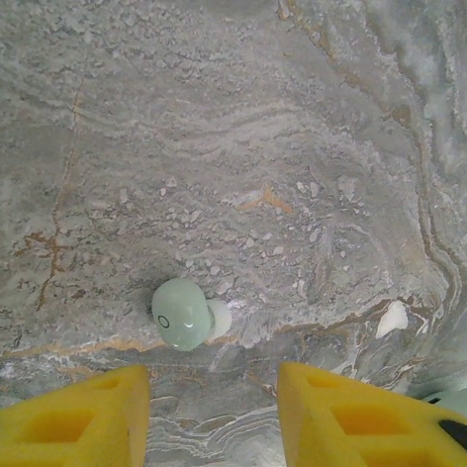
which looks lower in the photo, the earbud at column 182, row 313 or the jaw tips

the jaw tips

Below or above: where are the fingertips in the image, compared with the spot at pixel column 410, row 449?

above

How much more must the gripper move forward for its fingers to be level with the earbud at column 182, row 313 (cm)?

1.9cm

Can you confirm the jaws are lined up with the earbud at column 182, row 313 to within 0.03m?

yes

